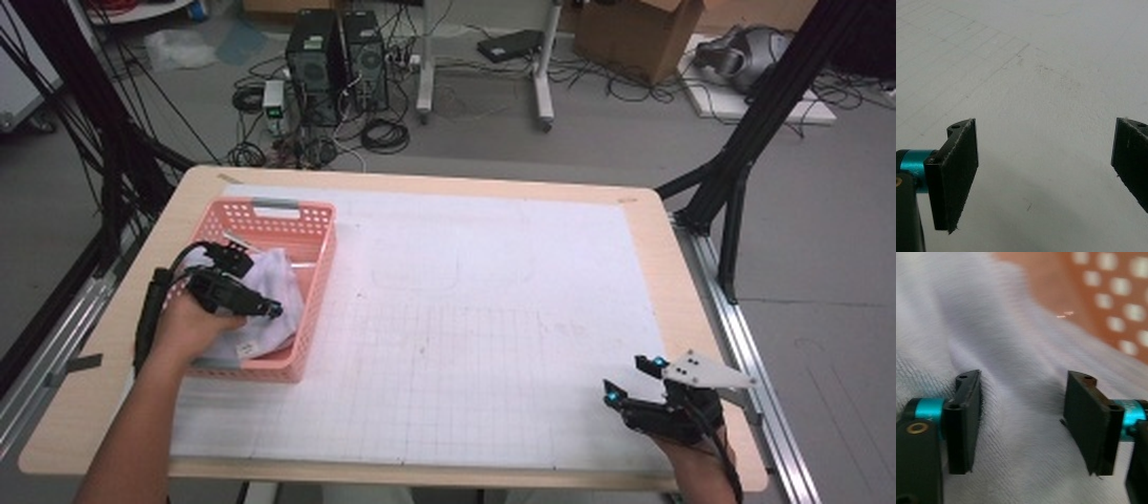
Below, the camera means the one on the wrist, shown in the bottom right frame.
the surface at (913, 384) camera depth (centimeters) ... 9.1
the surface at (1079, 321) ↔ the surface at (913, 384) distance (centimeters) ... 11.0
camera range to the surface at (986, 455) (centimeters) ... 10.1
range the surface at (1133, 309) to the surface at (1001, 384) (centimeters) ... 7.6
